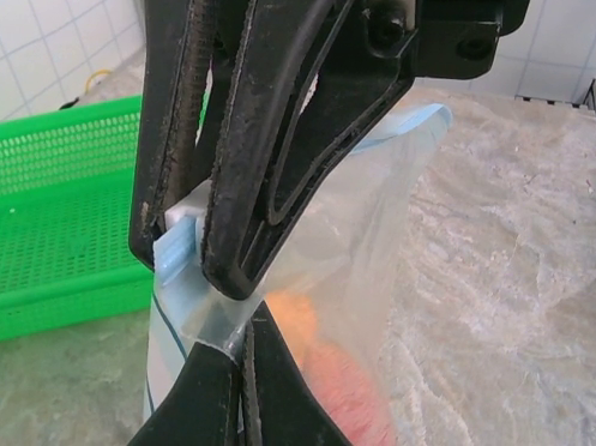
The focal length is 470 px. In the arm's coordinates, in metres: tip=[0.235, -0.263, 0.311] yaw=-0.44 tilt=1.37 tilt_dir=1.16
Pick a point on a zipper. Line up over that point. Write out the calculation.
Zipper: pixel (172, 260)
Where the gripper would land: (240, 322)
Error right in the image ≈ -0.007 m
Error up in the image ≈ -0.007 m, after correcting for the viewing angle (in raw pixels, the point is above the landing spot)
Image right, in the arm's axes = (cos(yaw), sin(yaw)) = (cos(-0.44), sin(-0.44)) = (0.905, -0.426)
Image up, in the arm's axes = (-sin(yaw), cos(yaw)) = (0.426, 0.905)
Move = error right · image right + error up · image up = -0.007 · (0.905, -0.426) + (-0.007) · (0.426, 0.905) = (-0.009, -0.003) m
Target = tip + move = (0.235, -0.263) + (-0.009, -0.003) = (0.226, -0.266) m
Distance to move = √((-0.009)² + (-0.003)²) = 0.009 m
Already lined up (within 0.02 m)? 0.009 < 0.02, so yes
